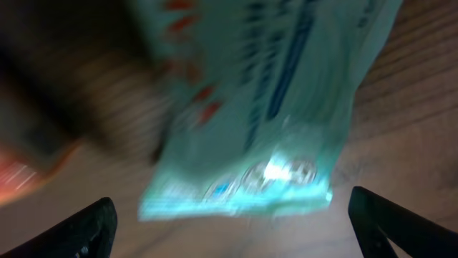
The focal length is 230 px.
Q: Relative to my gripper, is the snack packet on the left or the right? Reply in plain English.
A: Right!
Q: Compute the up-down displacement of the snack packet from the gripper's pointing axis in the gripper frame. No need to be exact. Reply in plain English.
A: Moving 6cm up aligns it.
